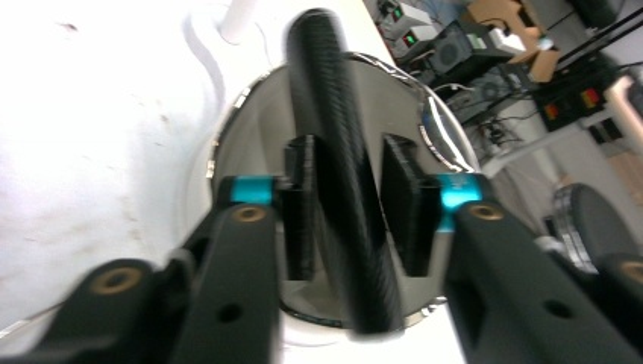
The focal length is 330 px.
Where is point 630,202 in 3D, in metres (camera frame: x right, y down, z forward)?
(1.227, 0.084, 1.301)

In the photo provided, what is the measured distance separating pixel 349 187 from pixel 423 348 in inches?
7.76

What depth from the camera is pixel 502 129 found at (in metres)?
1.782

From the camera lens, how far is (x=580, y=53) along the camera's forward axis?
213.5 cm

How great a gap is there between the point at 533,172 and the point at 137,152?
218.2 cm

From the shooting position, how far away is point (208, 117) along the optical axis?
22.1cm

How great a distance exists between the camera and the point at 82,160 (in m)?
0.172

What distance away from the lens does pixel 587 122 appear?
1.286m

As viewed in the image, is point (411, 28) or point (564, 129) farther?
point (411, 28)

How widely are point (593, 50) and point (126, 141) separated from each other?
2.805 metres

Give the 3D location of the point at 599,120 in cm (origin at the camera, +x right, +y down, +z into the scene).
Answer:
(106.5, -23.3, 125.1)

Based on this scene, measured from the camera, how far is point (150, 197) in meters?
0.183

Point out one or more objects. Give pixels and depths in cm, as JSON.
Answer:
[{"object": "white bowl", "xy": [228, 152], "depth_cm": 14.0}]

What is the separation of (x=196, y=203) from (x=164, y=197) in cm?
2.1

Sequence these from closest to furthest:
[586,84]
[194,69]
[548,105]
[194,69], [586,84], [548,105]

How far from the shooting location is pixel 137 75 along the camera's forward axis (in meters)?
0.206

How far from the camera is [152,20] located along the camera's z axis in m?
0.227
